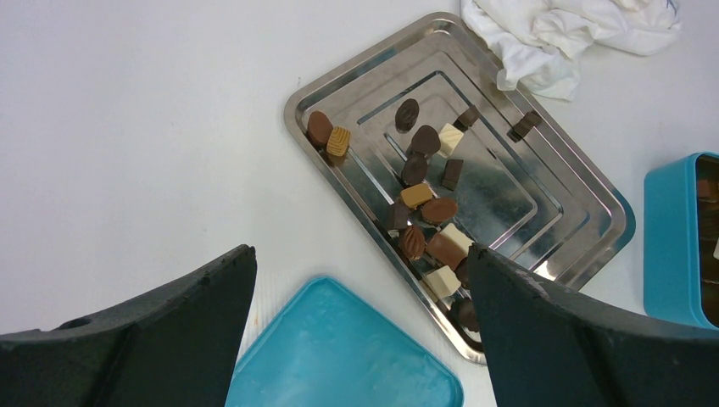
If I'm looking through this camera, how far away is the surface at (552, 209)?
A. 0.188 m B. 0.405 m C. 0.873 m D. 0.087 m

B

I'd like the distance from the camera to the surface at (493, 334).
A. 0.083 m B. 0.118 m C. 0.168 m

B

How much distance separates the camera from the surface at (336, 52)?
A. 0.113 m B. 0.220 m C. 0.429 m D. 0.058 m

C

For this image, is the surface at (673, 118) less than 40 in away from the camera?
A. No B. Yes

B

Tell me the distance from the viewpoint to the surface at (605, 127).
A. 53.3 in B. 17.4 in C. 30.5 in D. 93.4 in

B

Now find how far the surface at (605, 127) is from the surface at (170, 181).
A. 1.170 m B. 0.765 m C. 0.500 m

C

